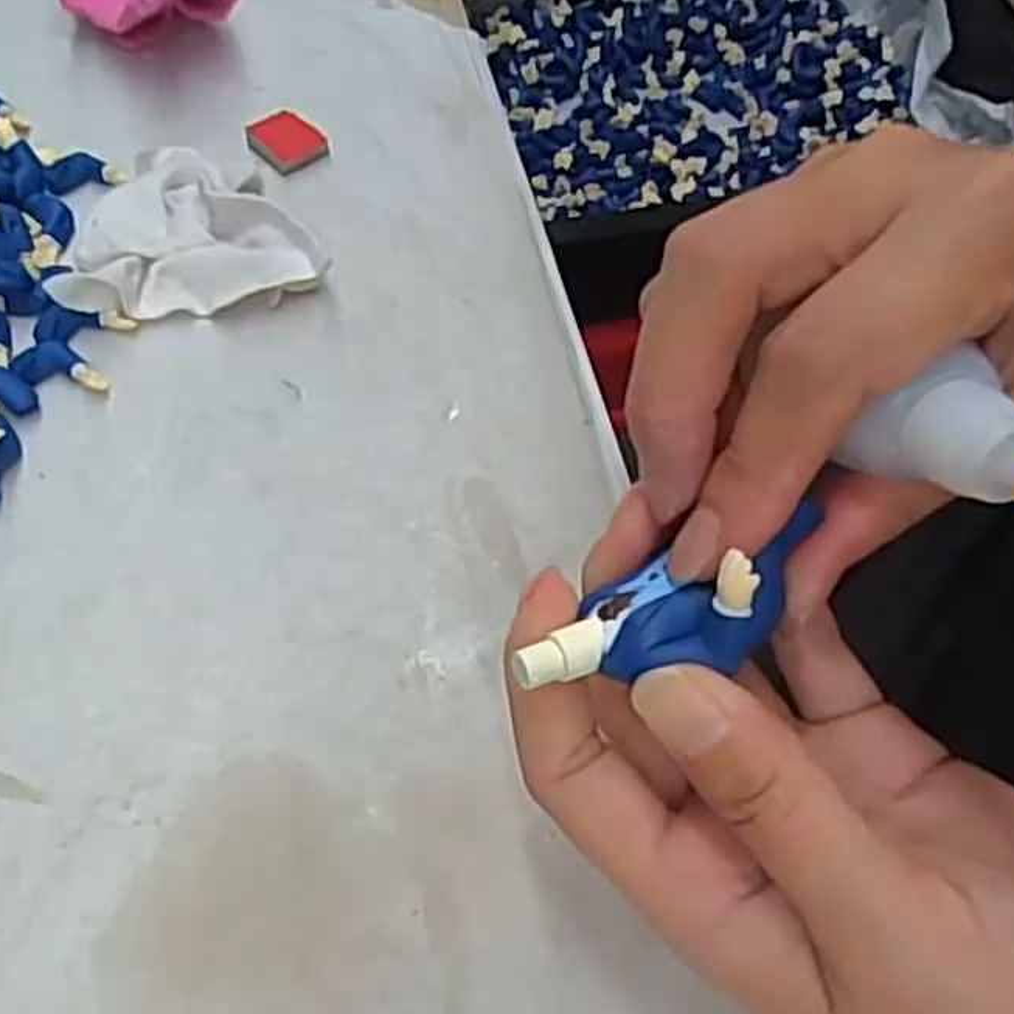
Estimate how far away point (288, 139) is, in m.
0.332
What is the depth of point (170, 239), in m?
0.301
